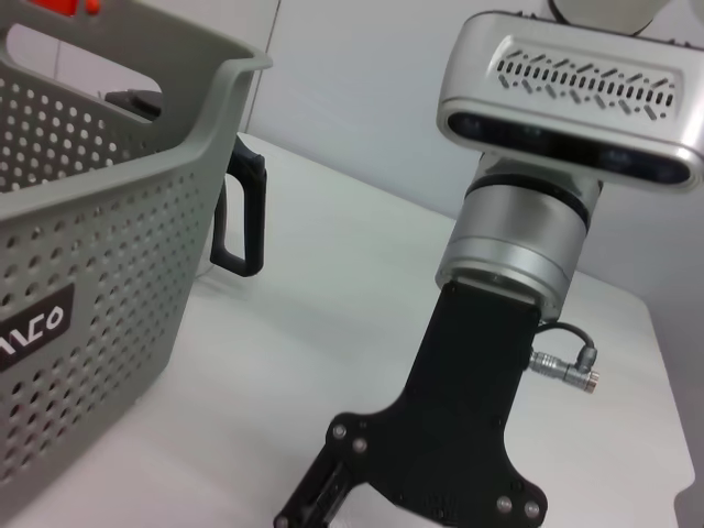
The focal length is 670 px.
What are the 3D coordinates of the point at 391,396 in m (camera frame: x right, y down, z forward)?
(0.032, 0.089, 0.462)

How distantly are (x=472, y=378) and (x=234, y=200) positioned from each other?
0.463 m

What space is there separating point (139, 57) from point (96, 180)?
182 millimetres

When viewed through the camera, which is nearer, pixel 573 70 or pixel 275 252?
pixel 573 70

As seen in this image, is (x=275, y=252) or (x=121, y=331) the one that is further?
(x=275, y=252)

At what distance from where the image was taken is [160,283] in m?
0.323

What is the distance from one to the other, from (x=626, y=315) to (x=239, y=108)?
1.965 feet

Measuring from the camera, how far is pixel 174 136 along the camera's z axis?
0.384 meters

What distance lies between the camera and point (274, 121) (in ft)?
3.096

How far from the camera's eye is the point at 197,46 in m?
0.364

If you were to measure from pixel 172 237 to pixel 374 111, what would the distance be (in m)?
0.623

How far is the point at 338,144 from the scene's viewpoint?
0.922m

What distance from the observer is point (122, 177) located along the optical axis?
23.4 centimetres

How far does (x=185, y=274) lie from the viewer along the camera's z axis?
353mm

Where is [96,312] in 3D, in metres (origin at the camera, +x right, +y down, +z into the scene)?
(-0.099, 0.018, 0.270)

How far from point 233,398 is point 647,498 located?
28.7 cm

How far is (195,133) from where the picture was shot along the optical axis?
29.1 cm

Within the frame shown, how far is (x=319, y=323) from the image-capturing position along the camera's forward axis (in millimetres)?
522

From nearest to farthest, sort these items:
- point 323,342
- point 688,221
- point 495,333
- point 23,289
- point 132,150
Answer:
point 23,289 → point 495,333 → point 132,150 → point 323,342 → point 688,221

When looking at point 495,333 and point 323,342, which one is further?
point 323,342

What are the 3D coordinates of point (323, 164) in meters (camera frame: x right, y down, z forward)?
(-0.029, -0.146, 0.938)

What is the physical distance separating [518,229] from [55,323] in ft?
0.591

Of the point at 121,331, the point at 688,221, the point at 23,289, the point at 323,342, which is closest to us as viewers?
the point at 23,289
